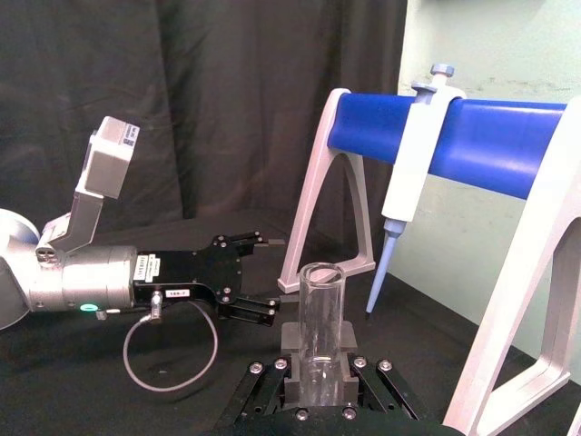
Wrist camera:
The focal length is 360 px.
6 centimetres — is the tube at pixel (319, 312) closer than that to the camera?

No

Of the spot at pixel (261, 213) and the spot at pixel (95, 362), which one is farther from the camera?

spot at pixel (261, 213)

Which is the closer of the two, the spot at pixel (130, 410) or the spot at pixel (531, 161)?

spot at pixel (531, 161)

